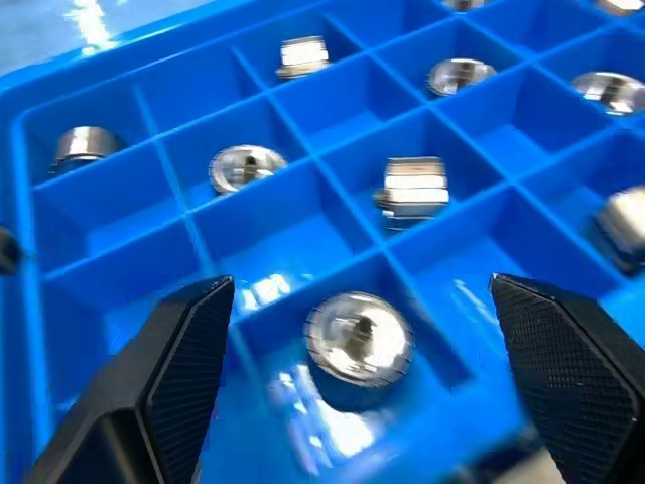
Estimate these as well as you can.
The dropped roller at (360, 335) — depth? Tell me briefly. Maybe 13.6 cm.
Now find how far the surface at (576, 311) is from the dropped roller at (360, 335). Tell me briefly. Close to 7.3 cm.
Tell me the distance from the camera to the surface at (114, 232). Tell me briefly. I'd estimate 19.0 cm.
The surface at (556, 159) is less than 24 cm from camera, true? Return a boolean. True
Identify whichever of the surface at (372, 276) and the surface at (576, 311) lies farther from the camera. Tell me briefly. It's the surface at (372, 276).
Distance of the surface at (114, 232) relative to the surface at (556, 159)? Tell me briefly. Just about 19.9 cm.
